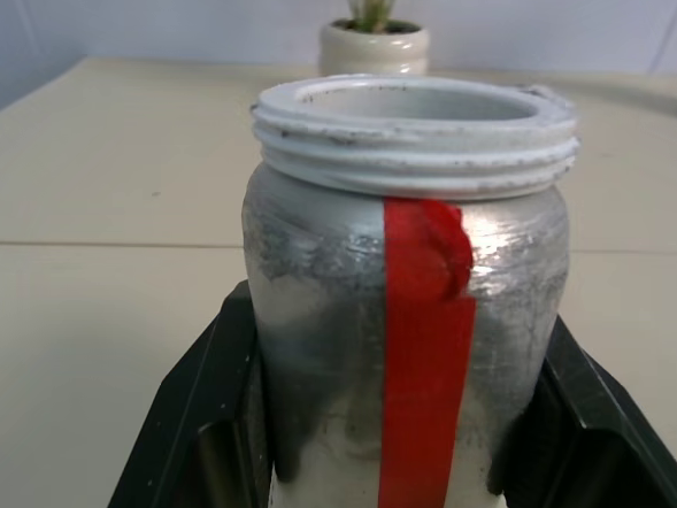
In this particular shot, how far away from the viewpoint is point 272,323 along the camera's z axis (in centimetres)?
6.2

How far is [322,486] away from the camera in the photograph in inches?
2.62

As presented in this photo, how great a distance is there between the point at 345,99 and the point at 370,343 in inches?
1.64

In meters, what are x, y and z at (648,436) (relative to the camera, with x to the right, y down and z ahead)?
(0.039, 0.023, 0.056)

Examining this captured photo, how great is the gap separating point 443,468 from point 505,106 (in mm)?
54

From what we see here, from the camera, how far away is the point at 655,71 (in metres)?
0.58

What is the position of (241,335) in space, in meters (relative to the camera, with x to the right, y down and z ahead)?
(-0.014, 0.012, 0.068)

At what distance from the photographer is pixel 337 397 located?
59 millimetres

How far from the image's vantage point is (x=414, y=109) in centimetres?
7.7

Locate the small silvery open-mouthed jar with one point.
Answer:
(408, 314)

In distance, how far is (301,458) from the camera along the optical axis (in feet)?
0.22

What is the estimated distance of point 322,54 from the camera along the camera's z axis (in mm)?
439

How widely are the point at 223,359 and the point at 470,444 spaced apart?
0.04 meters

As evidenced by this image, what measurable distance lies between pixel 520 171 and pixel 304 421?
44 millimetres

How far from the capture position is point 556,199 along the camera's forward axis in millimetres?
61
